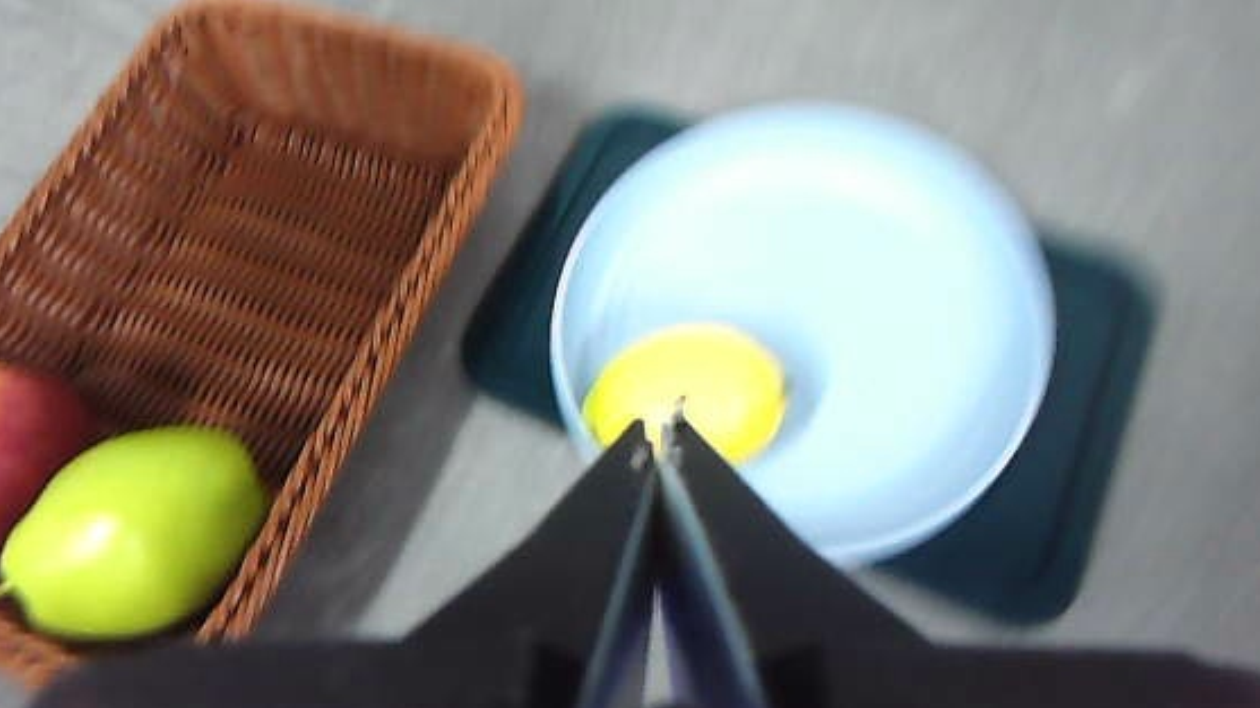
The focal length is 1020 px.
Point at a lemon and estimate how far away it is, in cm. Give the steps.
Location: (702, 369)
Edges: (600, 375), (784, 401)
Apparent size = sqrt((784 - 600)^2 + (401 - 375)^2) = 186 px
Real size ≈ 6.9 cm
Depth = focal length * real size / apparent size = 1020 * 6.9 / 186 = 37.8 cm
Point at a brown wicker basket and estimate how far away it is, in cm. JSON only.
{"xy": [229, 256], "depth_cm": 47.7}
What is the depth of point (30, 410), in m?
0.399
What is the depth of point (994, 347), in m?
0.403
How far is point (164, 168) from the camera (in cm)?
48.5
